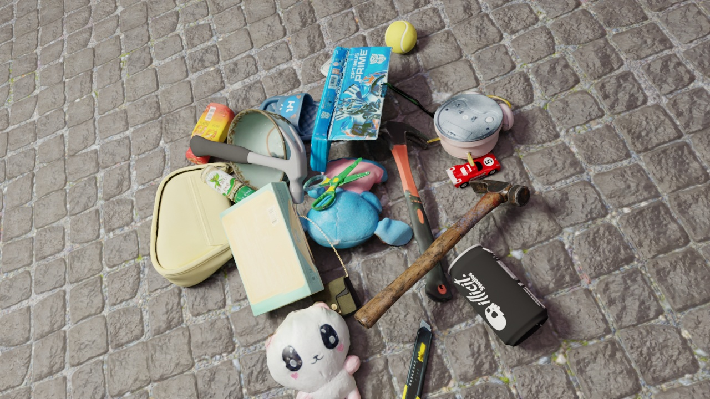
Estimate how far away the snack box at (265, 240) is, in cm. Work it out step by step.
Opposite edges: (252, 193), (291, 303)
Physical size ~ 19.7 cm
Size in pixels = sqrt((291 - 252)**2 + (303 - 193)**2) = 117 px
Focal length ~ 510 px
Depth = focal length * physical size / size in pixels = 510 * 19.7 / 117 = 85.9 cm
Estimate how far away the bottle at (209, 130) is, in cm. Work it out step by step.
Opposite edges: (226, 105), (192, 162)
Physical size ~ 13.9 cm
Size in pixels = sqrt((226 - 192)**2 + (162 - 105)**2) = 66 px
Depth = focal length * physical size / size in pixels = 510 * 13.9 / 66 = 107.4 cm
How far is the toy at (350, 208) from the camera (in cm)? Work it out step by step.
Opposite edges: (303, 224), (409, 225)
Physical size ~ 18.9 cm
Size in pixels = sqrt((409 - 303)**2 + (225 - 224)**2) = 106 px
Depth = focal length * physical size / size in pixels = 510 * 18.9 / 106 = 90.9 cm
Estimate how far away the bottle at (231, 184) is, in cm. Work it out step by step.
Opposite edges: (203, 169), (246, 197)
Physical size ~ 9.6 cm
Size in pixels = sqrt((246 - 203)**2 + (197 - 169)**2) = 51 px
Depth = focal length * physical size / size in pixels = 510 * 9.6 / 51 = 96.0 cm
